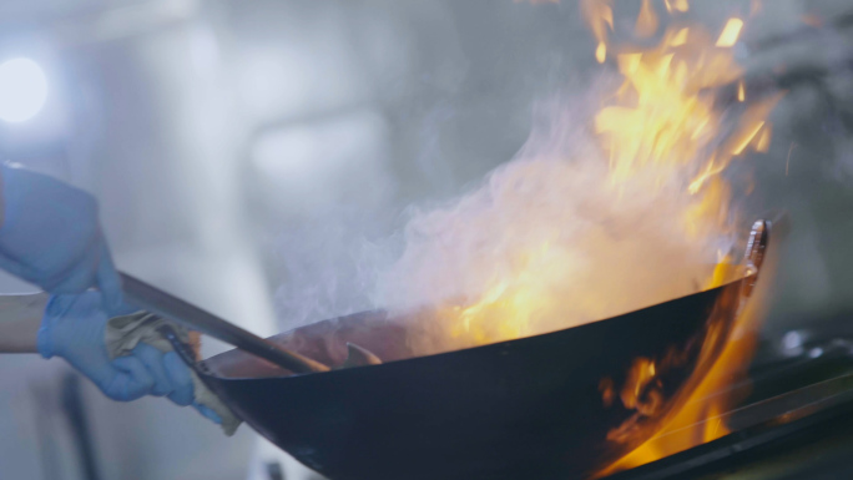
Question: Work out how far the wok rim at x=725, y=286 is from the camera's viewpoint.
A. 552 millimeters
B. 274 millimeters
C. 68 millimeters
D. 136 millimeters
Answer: A. 552 millimeters

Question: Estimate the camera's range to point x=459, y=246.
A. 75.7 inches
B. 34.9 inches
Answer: B. 34.9 inches

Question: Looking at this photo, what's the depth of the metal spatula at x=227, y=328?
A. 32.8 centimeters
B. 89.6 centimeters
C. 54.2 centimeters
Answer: C. 54.2 centimeters

